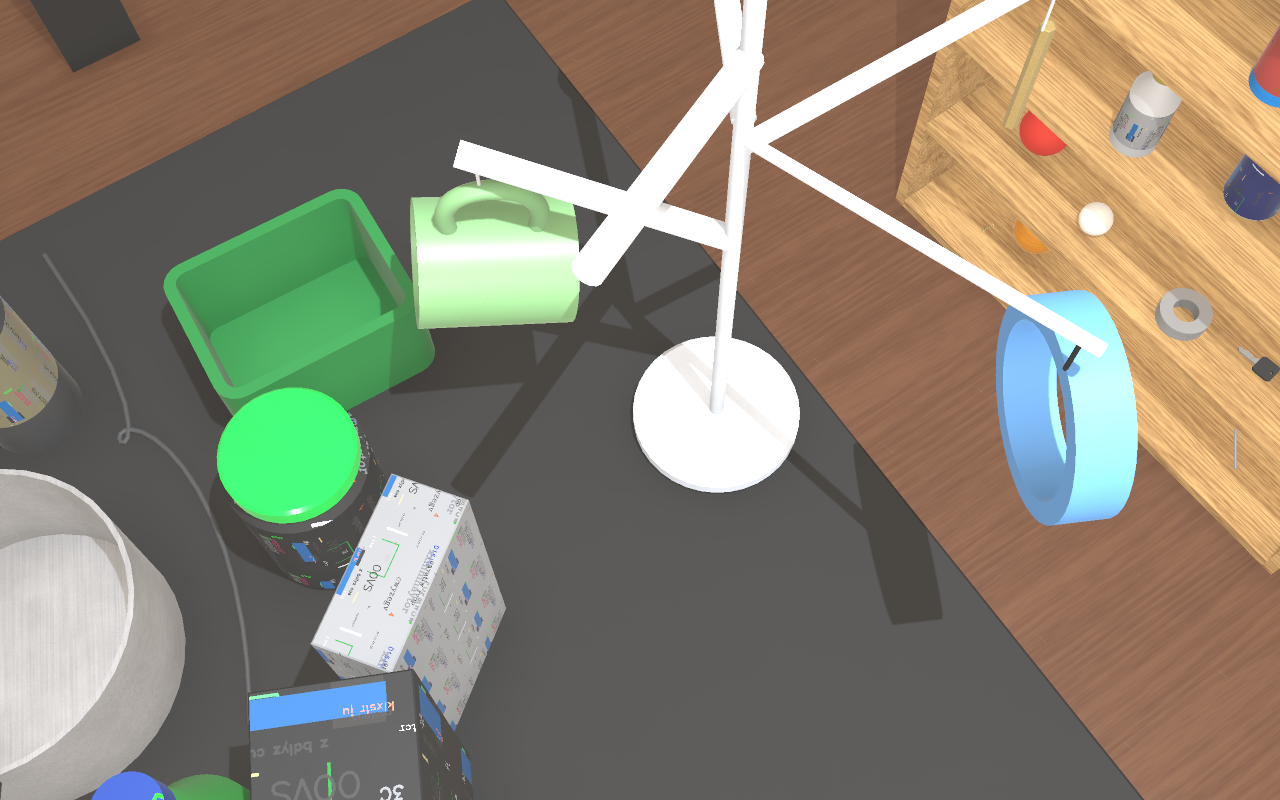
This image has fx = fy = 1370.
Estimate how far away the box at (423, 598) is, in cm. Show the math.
Real size ~ 8.7 cm
Opposite edges: (390, 671), (469, 502)
Size in pixels = sqrt((469 - 390)**2 + (671 - 502)**2) = 187 px
Depth = focal length * real size / size in pixels = 1370 * 8.7 / 187 = 63.7 cm
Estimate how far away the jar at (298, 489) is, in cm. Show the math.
Real size ~ 7.8 cm
Opposite edges: (249, 529), (365, 436)
Size in pixels = sqrt((365 - 249)**2 + (529 - 436)**2) = 149 px
Depth = focal length * real size / size in pixels = 1370 * 7.8 / 149 = 71.7 cm
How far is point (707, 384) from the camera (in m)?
0.858
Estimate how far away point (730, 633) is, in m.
0.805
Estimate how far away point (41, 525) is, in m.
0.816
